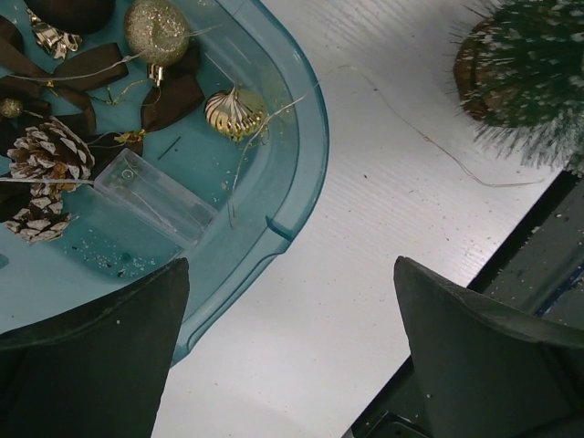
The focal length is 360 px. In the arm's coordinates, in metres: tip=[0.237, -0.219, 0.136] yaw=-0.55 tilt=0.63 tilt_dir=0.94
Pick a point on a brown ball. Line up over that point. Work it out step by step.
Brown ball: at (79, 17)
Going straight down, the gripper lands at: (286, 233)
Error right in the image ≈ -0.114 m
Error up in the image ≈ 0.117 m
Image right, in the arm's axes = (cos(yaw), sin(yaw)) = (cos(-0.55), sin(-0.55)) = (0.853, -0.523)
Image up, in the arm's axes = (-sin(yaw), cos(yaw)) = (0.523, 0.853)
Move = error right · image right + error up · image up = -0.114 · (0.853, -0.523) + 0.117 · (0.523, 0.853) = (-0.036, 0.159) m
Target = tip + move = (0.237, -0.219) + (-0.036, 0.159) = (0.201, -0.060) m
Distance to move = √((-0.036)² + 0.159²) = 0.163 m
Lined up already (within 0.02 m)? 0.163 ≥ 0.02, so no
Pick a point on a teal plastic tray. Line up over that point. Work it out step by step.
Teal plastic tray: at (108, 248)
Going straight down, the gripper lands at: (286, 233)
Error right in the image ≈ -0.136 m
Error up in the image ≈ -0.033 m
Image right, in the arm's axes = (cos(yaw), sin(yaw)) = (cos(-0.55), sin(-0.55)) = (0.853, -0.523)
Image up, in the arm's axes = (-sin(yaw), cos(yaw)) = (0.523, 0.853)
Move = error right · image right + error up · image up = -0.136 · (0.853, -0.523) + (-0.033) · (0.523, 0.853) = (-0.133, 0.043) m
Target = tip + move = (0.237, -0.219) + (-0.133, 0.043) = (0.104, -0.176) m
Distance to move = √((-0.133)² + 0.043²) = 0.140 m
Lined up already (within 0.02 m)? 0.140 ≥ 0.02, so no
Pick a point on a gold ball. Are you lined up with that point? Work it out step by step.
Gold ball: at (157, 31)
Going straight down, the gripper lands at: (286, 233)
Error right in the image ≈ -0.073 m
Error up in the image ≈ 0.111 m
Image right, in the arm's axes = (cos(yaw), sin(yaw)) = (cos(-0.55), sin(-0.55)) = (0.853, -0.523)
Image up, in the arm's axes = (-sin(yaw), cos(yaw)) = (0.523, 0.853)
Move = error right · image right + error up · image up = -0.073 · (0.853, -0.523) + 0.111 · (0.523, 0.853) = (-0.004, 0.133) m
Target = tip + move = (0.237, -0.219) + (-0.004, 0.133) = (0.233, -0.086) m
Distance to move = √((-0.004)² + 0.133²) = 0.133 m
Lined up (within 0.02 m)? 0.133 ≥ 0.02, so no
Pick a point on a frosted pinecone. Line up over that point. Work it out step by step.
Frosted pinecone: at (41, 223)
Going straight down, the gripper lands at: (286, 233)
Error right in the image ≈ -0.157 m
Error up in the image ≈ -0.002 m
Image right, in the arm's axes = (cos(yaw), sin(yaw)) = (cos(-0.55), sin(-0.55)) = (0.853, -0.523)
Image up, in the arm's axes = (-sin(yaw), cos(yaw)) = (0.523, 0.853)
Move = error right · image right + error up · image up = -0.157 · (0.853, -0.523) + (-0.002) · (0.523, 0.853) = (-0.135, 0.080) m
Target = tip + move = (0.237, -0.219) + (-0.135, 0.080) = (0.102, -0.139) m
Distance to move = √((-0.135)² + 0.080²) = 0.157 m
Lined up already (within 0.02 m)? 0.157 ≥ 0.02, so no
